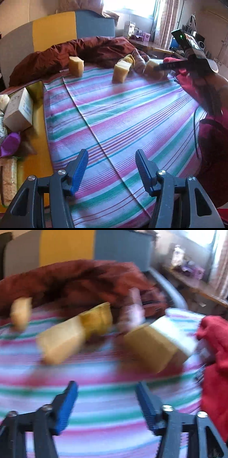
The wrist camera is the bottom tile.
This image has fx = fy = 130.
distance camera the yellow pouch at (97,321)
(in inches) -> The depth is 8.5 in.
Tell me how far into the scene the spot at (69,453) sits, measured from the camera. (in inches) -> Approximately 4.4 in.
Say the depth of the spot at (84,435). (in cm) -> It's 13.4 cm away.
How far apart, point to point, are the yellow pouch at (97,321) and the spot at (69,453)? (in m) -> Close to 0.216 m.
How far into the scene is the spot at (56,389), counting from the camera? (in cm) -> It's 17.3 cm away.
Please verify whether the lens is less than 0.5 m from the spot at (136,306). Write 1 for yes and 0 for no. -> 1
